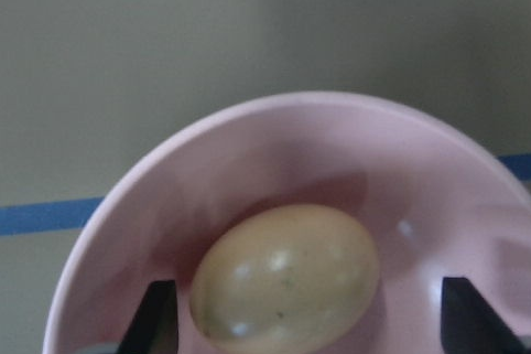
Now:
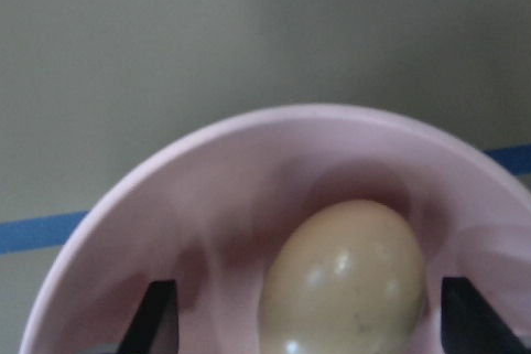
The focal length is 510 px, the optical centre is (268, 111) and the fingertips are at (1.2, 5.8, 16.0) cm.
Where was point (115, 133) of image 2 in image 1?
[122, 126]
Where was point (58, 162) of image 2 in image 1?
[67, 151]
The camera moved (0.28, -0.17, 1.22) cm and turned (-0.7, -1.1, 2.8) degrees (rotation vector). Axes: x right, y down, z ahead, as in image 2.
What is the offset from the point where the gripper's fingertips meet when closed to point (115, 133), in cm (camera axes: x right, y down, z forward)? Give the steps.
In image 1: (122, 126)
Lens distortion: small
Without the rotation = (122, 126) rotated by (0.7, 1.1, -2.8) degrees = (133, 127)
Shift in x = 133 - 115 = 18 px
Pixels from centre = 133 - 268 = -135 px
Depth = (focal length × move right - pixels from centre × move ahead) / shift = (510 × 0.28 - (-135) × 1.22) / 18 = (142.8 - (-164.7)) / 18 = 307.5 / 18 = 17.1 cm
Right of the camera = (x - centre x) × depth / focal length = (115 - 268) × 17.1 / 510 = -5.1 cm
Down from the camera = (y - centre y) × depth / focal length = (133 - 111) × 17.1 / 510 = 0.7 cm
Offset = (right, down, depth) - fingertips = (-5.1, 0.7, 17.1) - (1.2, 5.8, 16.0) = (-6.3, -5.1, 1.1) cm
Would closing now pinch that exact spot? no
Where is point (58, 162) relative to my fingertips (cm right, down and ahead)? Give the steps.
In image 1: (67, 151)
Lens distortion: small
Without the rotation = (67, 151) rotated by (0.7, 1.1, -2.8) degrees = (80, 154)
Shift in x = 80 - 58 = 22 px
Pixels from centre = 80 - 268 = -188 px
Depth = (focal length × move right - pixels from centre × move ahead) / shift = (510 × 0.28 - (-188) × 1.22) / 22 = (142.8 - (-229.36)) / 22 = 372.16 / 22 = 16.9 cm
Right of the camera = (x - centre x) × depth / focal length = (58 - 268) × 16.9 / 510 = -7.0 cm
Down from the camera = (y - centre y) × depth / focal length = (162 - 111) × 16.9 / 510 = 1.7 cm
Offset = (right, down, depth) - fingertips = (-7.0, 1.7, 16.9) - (1.2, 5.8, 16.0) = (-8.2, -4.1, 0.9) cm
Would closing now pinch that exact spot? no
